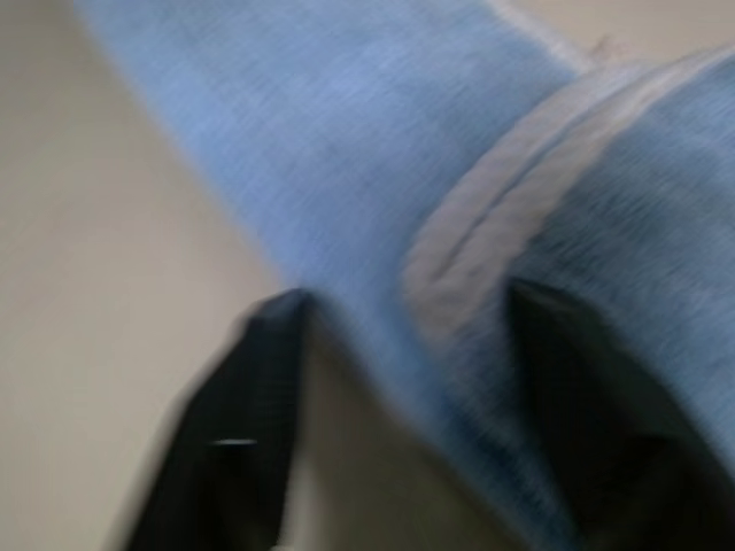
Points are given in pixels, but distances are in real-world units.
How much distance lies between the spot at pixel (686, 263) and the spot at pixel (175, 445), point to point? I'd say 0.104 m.
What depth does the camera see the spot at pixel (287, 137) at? Roughly 0.115 m.
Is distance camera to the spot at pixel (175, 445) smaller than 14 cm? Yep.
